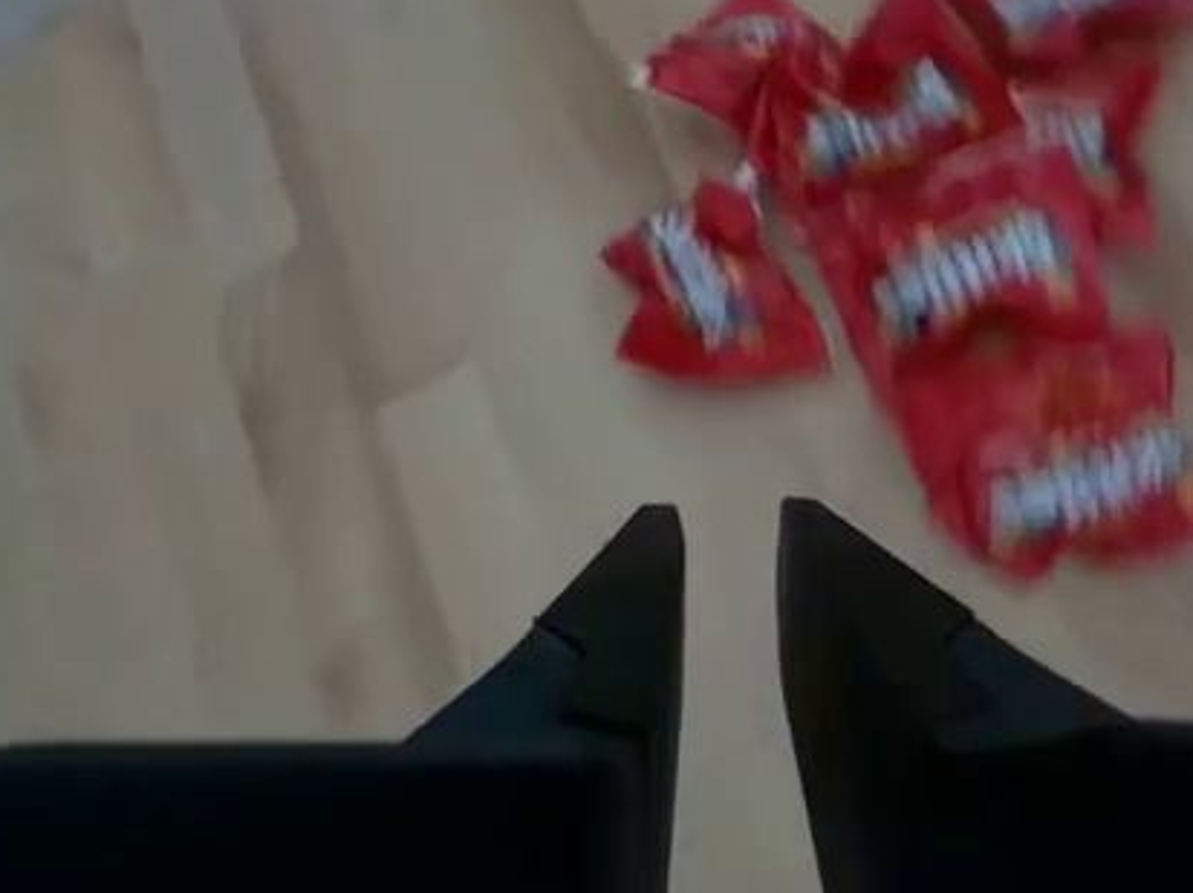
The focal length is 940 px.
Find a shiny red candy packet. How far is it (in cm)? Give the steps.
Pixel: (720, 325)
Edges: (652, 218), (744, 382)
Span in the image = sqrt((744 - 652)^2 + (382 - 218)^2) = 188 px
Physical span ≈ 6.4 cm
Distance from the camera = focal length * physical span / span in the image = 940 * 6.4 / 188 = 32.0 cm
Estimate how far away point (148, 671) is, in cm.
34.5
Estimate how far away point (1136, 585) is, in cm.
27.2
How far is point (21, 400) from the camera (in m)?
0.389
